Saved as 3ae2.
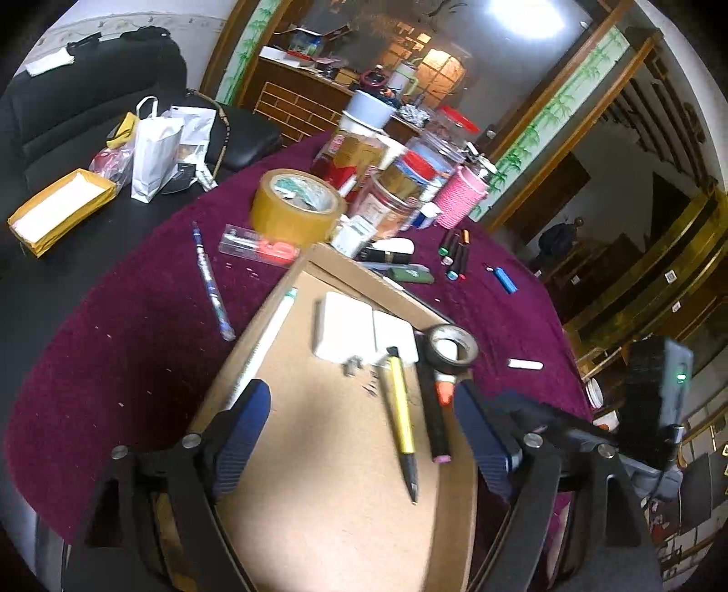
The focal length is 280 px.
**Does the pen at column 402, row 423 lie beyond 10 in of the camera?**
no

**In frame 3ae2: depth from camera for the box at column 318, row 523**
5.7 in

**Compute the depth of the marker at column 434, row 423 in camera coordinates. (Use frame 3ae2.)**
9.5 in

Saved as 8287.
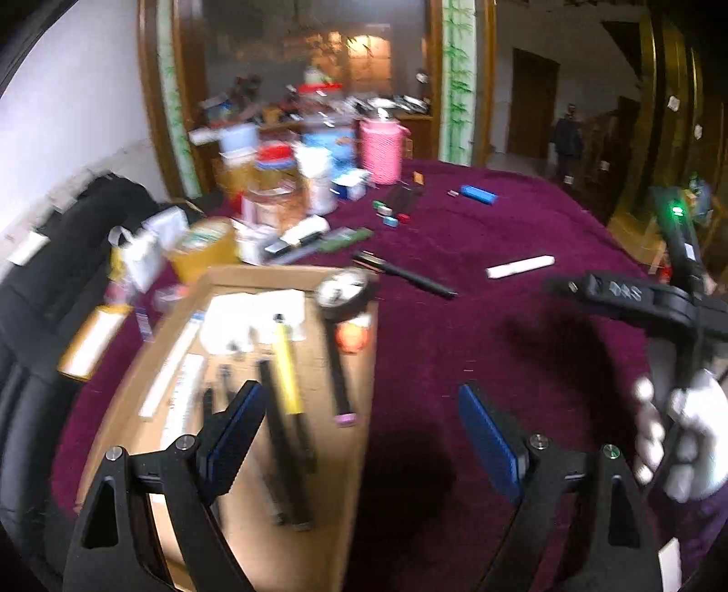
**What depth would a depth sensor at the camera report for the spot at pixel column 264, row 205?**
14.2 in

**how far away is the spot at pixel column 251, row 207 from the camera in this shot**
16.0 in

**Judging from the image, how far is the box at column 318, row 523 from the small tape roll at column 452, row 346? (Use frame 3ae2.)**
8.5 in

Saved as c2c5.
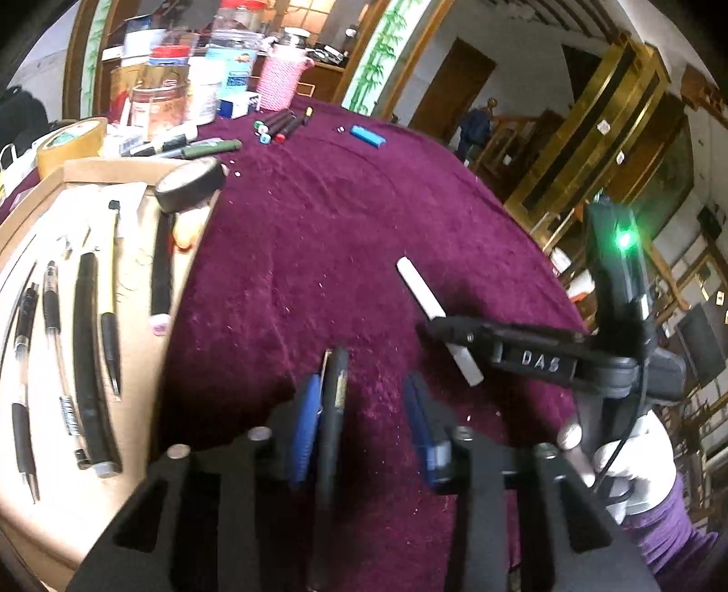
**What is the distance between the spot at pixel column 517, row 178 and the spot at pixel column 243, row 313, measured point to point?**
139.1 in

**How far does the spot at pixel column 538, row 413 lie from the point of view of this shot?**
8.3 in

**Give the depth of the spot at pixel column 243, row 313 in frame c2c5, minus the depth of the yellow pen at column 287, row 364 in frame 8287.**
-2.0 in

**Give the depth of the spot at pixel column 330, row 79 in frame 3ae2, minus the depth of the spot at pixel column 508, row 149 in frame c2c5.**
-73.5 in

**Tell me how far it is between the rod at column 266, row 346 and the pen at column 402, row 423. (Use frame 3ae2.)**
5.0 in

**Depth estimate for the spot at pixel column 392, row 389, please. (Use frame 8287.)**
8.8 in

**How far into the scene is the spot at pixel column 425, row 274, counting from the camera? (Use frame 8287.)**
13.1 in

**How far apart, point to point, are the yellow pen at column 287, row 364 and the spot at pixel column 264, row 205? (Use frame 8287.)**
9.8 in

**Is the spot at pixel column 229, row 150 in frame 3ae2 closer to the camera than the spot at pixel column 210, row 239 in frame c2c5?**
no

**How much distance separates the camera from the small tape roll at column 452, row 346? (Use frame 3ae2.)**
11.3 in

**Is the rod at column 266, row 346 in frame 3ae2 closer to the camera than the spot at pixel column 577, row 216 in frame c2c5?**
yes

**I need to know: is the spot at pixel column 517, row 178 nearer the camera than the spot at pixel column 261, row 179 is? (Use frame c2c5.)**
no

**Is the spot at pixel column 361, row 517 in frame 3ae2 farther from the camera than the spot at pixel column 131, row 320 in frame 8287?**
no

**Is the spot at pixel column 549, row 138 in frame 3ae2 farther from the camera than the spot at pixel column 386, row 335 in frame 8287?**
yes

